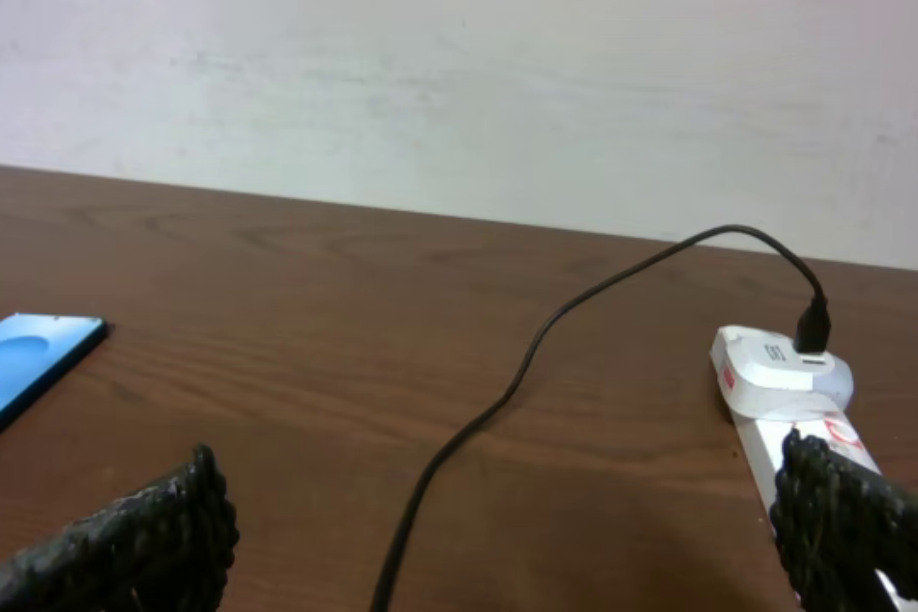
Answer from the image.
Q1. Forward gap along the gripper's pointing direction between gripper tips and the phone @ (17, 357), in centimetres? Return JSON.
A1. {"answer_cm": 23.8}

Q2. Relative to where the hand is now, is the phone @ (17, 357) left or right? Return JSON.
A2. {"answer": "left"}

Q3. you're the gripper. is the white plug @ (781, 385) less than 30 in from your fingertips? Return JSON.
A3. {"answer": true}

